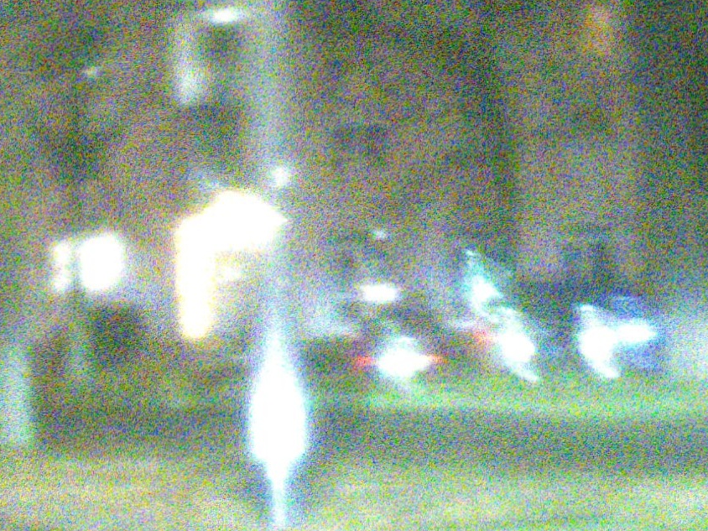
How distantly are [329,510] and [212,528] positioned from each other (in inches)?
42.8

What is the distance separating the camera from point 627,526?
1768cm

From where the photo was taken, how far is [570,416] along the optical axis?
93.9 feet

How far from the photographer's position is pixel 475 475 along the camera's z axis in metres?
21.6

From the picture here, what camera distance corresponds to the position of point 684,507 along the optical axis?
1873cm

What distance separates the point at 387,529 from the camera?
1807cm

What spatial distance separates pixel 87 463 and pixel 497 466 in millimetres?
3594

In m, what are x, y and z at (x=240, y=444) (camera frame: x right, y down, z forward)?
(-1.03, 1.61, 26.14)

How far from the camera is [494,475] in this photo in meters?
21.6

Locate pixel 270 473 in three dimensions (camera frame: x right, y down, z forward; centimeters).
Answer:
(-65, 160, 2226)

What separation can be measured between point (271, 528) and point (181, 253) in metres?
56.4

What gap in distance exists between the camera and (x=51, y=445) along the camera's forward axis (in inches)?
983

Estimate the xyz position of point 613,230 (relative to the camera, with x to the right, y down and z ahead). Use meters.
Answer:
(6.63, -0.89, 73.25)

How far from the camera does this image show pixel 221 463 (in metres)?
24.1

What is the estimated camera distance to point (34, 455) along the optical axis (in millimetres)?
24727

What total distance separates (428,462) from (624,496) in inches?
179
